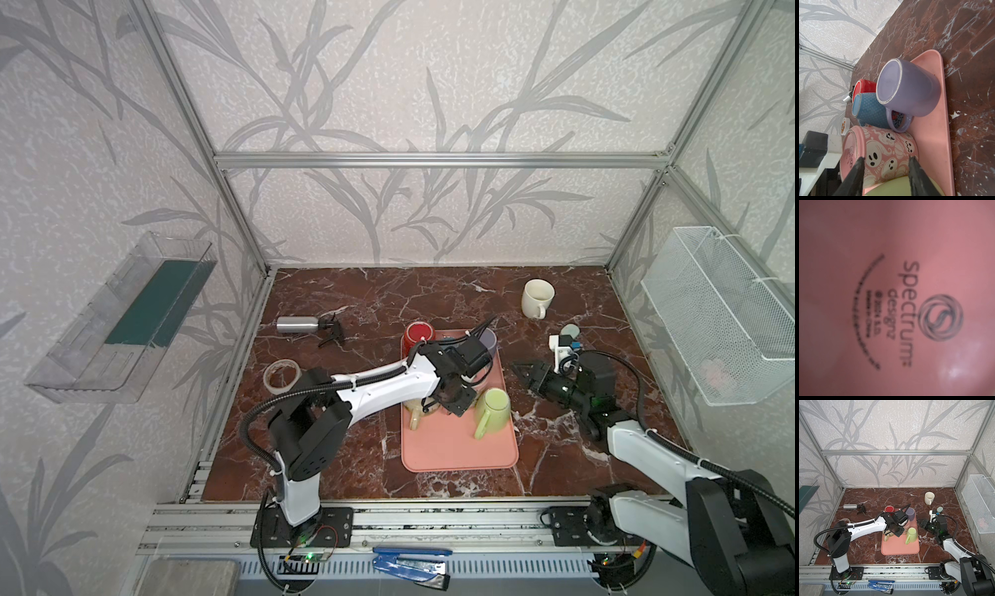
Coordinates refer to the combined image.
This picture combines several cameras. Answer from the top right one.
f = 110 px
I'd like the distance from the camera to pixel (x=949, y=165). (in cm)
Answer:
The camera is 15.5cm from pixel (x=949, y=165).
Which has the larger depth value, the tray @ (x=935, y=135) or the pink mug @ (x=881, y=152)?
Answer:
The tray, it's more distant.
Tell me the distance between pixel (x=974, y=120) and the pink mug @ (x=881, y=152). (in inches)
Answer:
5.3in
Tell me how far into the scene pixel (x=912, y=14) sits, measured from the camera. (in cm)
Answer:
It's about 33.7cm away.
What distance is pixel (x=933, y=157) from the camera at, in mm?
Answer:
Maybe 186mm.
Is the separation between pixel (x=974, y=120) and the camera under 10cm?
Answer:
No
